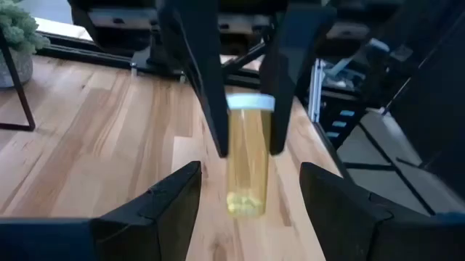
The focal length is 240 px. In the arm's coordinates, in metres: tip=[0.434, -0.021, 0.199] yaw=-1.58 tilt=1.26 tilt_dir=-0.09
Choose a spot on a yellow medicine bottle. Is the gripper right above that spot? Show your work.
Yellow medicine bottle: pixel (247, 167)
Going straight down, the gripper lands at: (247, 192)
Error right in the picture ≈ -0.002 m
Error up in the picture ≈ 0.009 m
Picture right, in the arm's axes = (cos(yaw), sin(yaw)) = (cos(-1.58), sin(-1.58)) = (-0.009, -1.000)
Picture up, in the arm's axes = (-sin(yaw), cos(yaw)) = (1.000, -0.009)
Move = error right × picture right + error up × picture up = -0.002 × (-0.009, -1.000) + 0.009 × (1.000, -0.009) = (0.009, 0.002) m
Target = tip + move = (0.434, -0.021) + (0.009, 0.002) = (0.443, -0.019) m
Distance to move = √(0.009² + 0.002²) = 0.009 m
Lined up (within 0.02 m)? 0.009 < 0.02, so yes
